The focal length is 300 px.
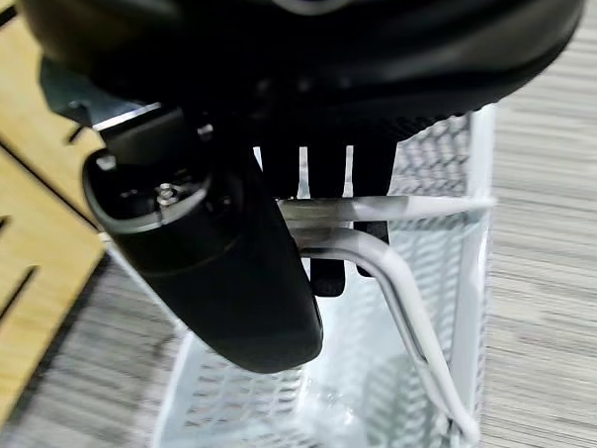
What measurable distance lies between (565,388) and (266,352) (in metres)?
0.667

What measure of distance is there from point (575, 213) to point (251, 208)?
919 millimetres

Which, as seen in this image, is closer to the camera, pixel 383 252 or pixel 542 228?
pixel 383 252

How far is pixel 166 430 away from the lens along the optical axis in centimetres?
25.3

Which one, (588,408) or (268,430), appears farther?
(588,408)

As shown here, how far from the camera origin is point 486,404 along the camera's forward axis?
0.484m

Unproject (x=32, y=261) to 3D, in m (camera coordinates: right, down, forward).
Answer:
(-0.456, 0.065, 0.512)

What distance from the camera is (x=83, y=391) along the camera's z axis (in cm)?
55.6

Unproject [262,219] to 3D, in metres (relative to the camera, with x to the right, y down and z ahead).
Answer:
(-0.007, -0.001, 0.058)

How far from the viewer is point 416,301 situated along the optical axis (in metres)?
0.107

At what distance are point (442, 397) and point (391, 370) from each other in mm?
209

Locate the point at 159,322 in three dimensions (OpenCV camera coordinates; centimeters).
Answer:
(-29.2, 20.8, 62.3)

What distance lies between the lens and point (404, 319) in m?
0.114

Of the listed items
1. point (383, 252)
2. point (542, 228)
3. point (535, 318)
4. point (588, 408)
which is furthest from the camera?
point (542, 228)

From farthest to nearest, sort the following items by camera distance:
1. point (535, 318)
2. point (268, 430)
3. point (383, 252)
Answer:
1. point (535, 318)
2. point (268, 430)
3. point (383, 252)

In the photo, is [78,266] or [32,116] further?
[78,266]

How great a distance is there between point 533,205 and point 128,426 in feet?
3.218

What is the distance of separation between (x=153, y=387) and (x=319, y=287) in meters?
0.579

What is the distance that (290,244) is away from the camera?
6.8 cm

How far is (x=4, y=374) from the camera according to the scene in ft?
1.570

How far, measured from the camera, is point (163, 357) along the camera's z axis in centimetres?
58.2

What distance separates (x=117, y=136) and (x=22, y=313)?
0.648 meters

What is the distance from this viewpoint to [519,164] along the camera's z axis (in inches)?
31.48
